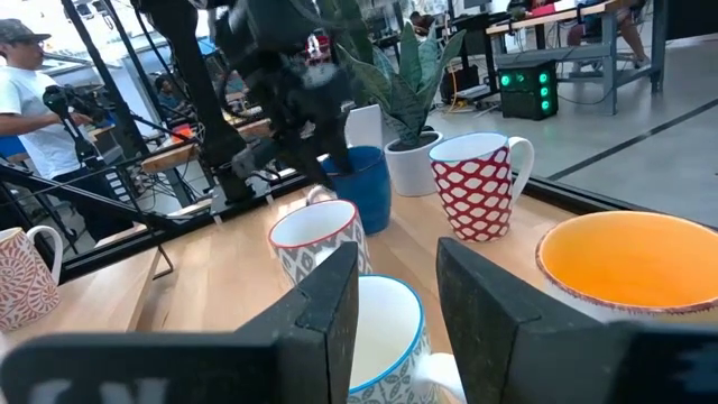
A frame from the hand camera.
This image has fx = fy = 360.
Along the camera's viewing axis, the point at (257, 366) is 3.5cm out.
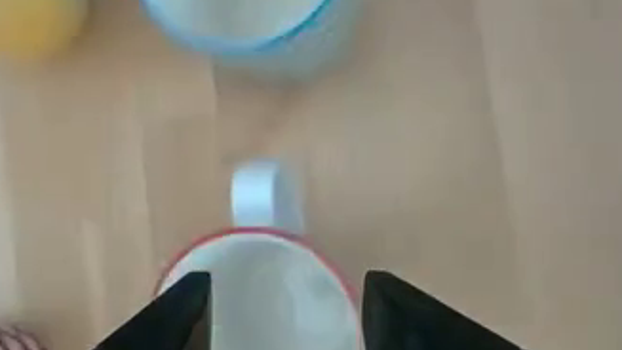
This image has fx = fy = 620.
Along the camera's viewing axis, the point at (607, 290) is 30.5cm out.
